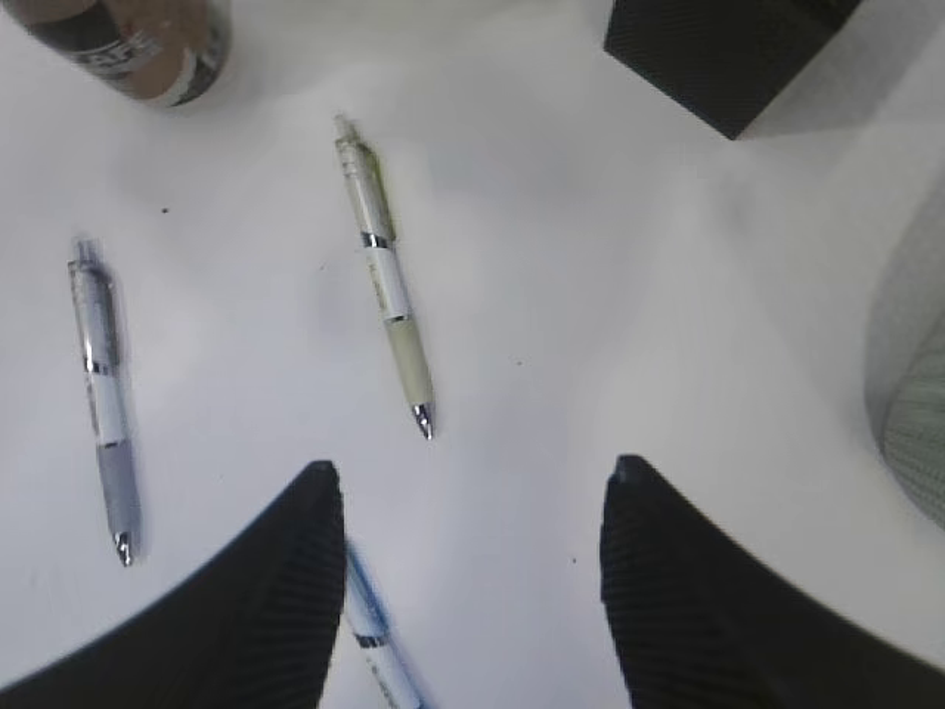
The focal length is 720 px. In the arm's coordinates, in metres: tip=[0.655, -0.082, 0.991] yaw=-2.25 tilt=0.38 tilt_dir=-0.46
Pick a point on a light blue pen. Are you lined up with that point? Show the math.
Light blue pen: pixel (362, 609)
Spot straight below the gripper: (498, 359)
Offset right in the image ≈ -0.058 m
Offset up in the image ≈ -0.106 m
Image right, in the arm's axes = (cos(yaw), sin(yaw)) = (cos(-2.25), sin(-2.25)) = (-0.628, -0.778)
Image up, in the arm's axes = (-sin(yaw), cos(yaw)) = (0.778, -0.628)
Move = offset right × image right + offset up × image up = -0.058 × (-0.628, -0.778) + (-0.106) × (0.778, -0.628) = (-0.046, 0.112) m
Target = tip + move = (0.655, -0.082) + (-0.046, 0.112) = (0.609, 0.030) m
Distance to move = √((-0.046)² + 0.112²) = 0.121 m
Lined up (within 0.02 m)? 0.121 ≥ 0.02, so no
